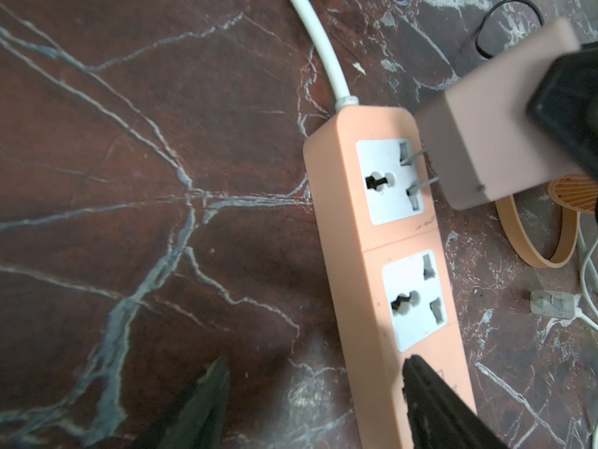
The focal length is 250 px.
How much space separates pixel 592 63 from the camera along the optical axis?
0.190ft

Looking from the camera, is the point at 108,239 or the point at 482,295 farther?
the point at 482,295

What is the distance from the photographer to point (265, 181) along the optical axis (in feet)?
0.38

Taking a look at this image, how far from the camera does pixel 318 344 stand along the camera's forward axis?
0.12 metres

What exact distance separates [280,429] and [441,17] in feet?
0.91

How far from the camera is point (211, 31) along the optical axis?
0.11 meters

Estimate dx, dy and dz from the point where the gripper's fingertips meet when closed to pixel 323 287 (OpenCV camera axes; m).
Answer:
(0.006, -0.021, 0.027)

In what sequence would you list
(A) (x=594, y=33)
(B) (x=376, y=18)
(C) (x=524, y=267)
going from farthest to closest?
(A) (x=594, y=33) > (C) (x=524, y=267) > (B) (x=376, y=18)

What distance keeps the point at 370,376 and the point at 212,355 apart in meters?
0.07

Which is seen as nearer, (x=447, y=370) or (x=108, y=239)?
(x=108, y=239)

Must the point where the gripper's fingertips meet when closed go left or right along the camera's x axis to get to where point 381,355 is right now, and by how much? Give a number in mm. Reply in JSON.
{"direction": "right", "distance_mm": 27}

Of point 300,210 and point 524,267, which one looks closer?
point 300,210

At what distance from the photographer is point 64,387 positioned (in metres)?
0.08

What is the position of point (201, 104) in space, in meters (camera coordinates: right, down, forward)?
(-0.041, -0.047, 0.108)

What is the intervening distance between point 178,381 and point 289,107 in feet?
0.39

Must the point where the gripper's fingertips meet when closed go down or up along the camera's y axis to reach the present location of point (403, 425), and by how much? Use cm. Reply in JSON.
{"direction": "down", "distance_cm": 2.5}

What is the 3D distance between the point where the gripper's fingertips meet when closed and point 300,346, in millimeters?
21

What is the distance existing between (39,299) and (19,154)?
0.04m

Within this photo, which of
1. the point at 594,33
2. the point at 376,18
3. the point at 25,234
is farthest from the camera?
the point at 594,33

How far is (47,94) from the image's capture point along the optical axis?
0.289 ft

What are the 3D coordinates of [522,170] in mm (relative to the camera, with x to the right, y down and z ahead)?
(73, -16, 77)

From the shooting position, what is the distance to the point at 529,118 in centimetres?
7.1

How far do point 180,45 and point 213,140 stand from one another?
0.04 meters

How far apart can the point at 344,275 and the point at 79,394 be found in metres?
0.10

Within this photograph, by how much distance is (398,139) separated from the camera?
11.4cm

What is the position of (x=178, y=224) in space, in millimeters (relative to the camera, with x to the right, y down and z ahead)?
(-46, 0, 100)

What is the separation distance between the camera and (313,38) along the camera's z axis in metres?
0.13
